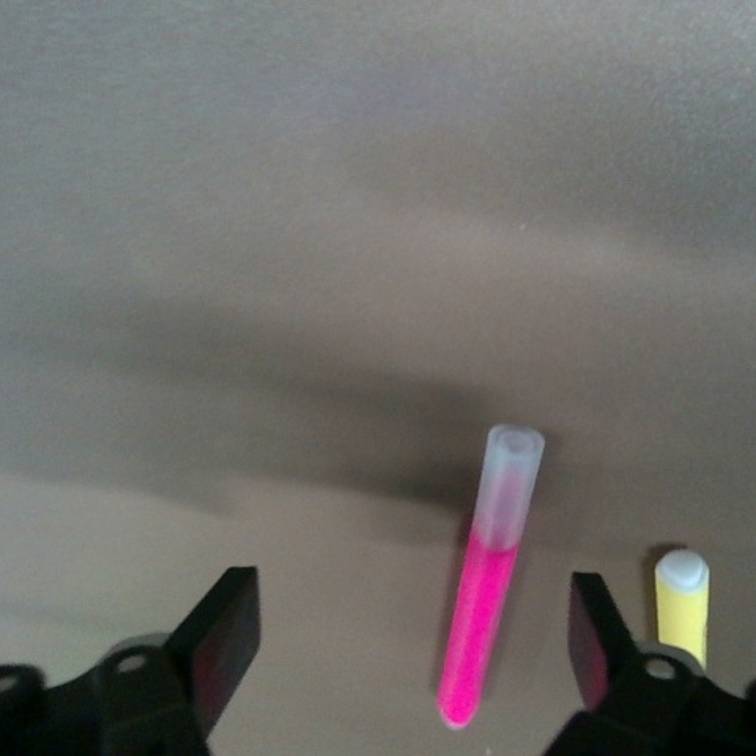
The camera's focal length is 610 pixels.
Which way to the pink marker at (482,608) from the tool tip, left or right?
right

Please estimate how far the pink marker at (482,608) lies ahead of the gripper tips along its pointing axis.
1.2 in

